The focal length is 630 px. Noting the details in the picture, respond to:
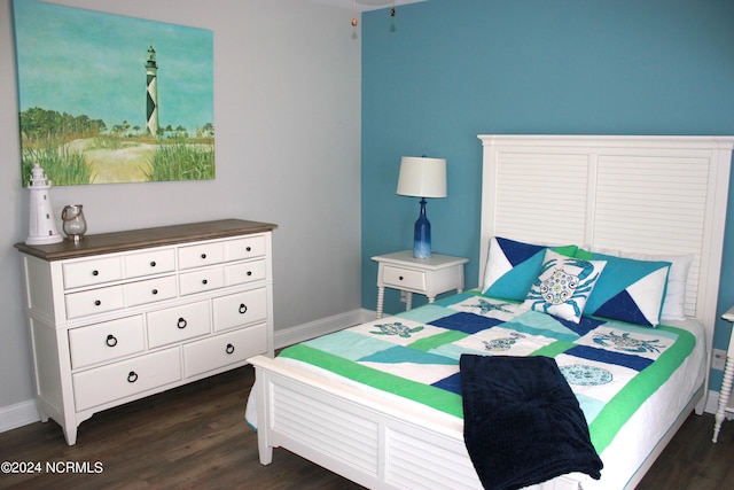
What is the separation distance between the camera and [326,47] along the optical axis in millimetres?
4512

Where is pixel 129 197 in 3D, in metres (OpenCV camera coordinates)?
(-1.34, -0.26, 3.54)

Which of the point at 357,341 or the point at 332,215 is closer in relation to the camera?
the point at 357,341

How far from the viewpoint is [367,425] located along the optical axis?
2.42 metres

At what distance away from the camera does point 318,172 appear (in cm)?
460

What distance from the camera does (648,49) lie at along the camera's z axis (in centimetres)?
340

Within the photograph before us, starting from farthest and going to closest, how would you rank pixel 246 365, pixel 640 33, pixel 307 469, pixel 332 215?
pixel 332 215, pixel 246 365, pixel 640 33, pixel 307 469

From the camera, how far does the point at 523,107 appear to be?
12.9ft

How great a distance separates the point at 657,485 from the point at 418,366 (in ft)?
3.83

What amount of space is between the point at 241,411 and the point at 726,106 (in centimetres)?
299

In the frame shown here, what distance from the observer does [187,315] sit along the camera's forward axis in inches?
135

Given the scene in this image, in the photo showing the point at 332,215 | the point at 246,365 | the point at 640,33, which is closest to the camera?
the point at 640,33

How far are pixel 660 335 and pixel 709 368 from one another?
0.56 metres

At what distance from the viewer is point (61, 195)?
3.26m

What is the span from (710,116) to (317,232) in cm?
262

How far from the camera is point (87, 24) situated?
10.6 feet

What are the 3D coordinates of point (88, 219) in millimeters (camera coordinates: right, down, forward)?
(-1493, -135, 3381)

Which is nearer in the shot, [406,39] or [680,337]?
[680,337]

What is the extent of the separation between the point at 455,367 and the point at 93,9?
2.56 meters

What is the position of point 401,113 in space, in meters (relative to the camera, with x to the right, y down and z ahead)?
(0.25, -0.96, 4.57)

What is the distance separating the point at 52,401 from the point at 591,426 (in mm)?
2512

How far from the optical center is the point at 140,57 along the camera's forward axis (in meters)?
3.47

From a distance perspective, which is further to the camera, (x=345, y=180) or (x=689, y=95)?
(x=345, y=180)
